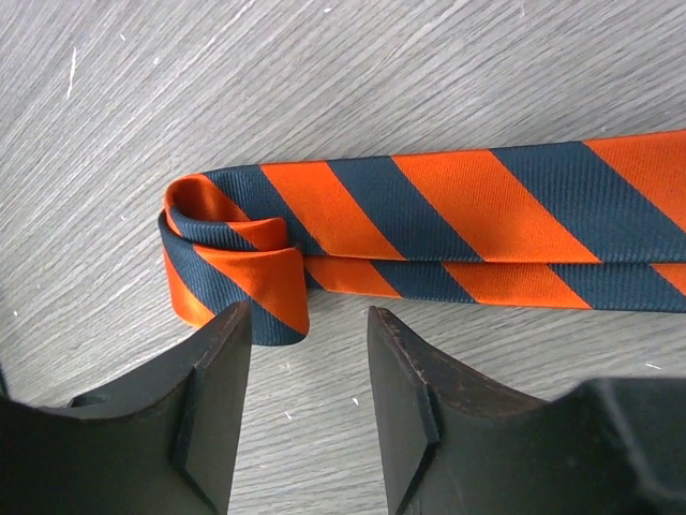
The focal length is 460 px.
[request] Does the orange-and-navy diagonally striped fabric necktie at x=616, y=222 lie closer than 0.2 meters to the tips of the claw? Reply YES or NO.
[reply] YES
